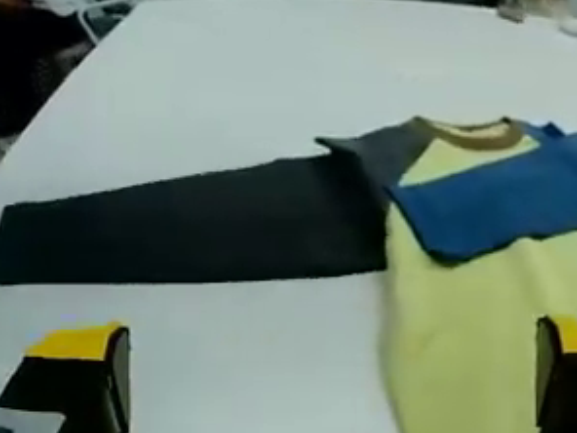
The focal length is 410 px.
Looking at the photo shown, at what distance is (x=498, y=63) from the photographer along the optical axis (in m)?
0.619

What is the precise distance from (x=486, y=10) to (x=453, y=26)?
351 millimetres

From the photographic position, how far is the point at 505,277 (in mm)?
258

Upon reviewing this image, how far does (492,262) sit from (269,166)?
0.199 metres

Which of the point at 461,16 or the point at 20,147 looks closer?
the point at 20,147

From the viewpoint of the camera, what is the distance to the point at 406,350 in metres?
0.220

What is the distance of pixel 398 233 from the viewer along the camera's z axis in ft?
0.917

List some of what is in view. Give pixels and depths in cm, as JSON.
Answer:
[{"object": "dark sleeve", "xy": [190, 227], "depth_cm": 29.8}]

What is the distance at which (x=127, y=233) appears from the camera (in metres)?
0.290

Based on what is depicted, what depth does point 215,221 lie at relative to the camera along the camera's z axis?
11.96 inches

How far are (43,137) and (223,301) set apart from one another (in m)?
0.298

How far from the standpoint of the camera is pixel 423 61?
1.950ft

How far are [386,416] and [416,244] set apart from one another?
0.423 ft

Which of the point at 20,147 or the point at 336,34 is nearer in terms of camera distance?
the point at 20,147

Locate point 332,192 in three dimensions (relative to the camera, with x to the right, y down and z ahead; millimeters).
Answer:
(35, -19, 332)

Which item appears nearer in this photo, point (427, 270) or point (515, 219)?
point (427, 270)

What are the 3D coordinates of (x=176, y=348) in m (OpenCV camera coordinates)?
(-0.065, 0.077, 0.225)

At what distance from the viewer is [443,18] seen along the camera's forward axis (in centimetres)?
85.8
